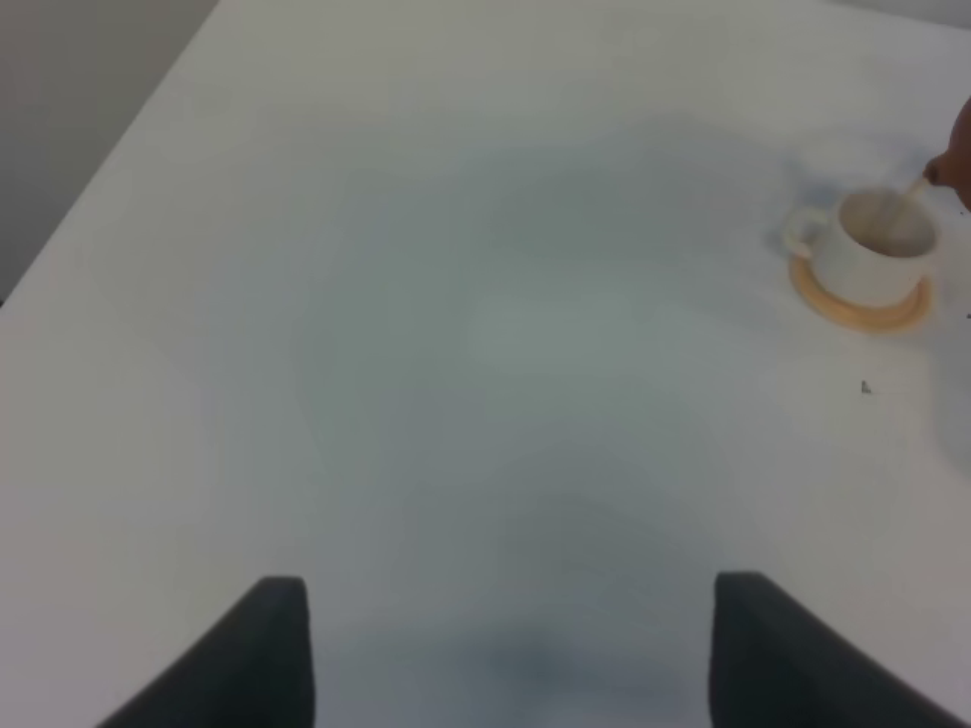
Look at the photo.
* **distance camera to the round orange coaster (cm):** 47.8
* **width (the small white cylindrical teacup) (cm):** 6.1
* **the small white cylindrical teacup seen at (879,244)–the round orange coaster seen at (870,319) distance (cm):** 4.0
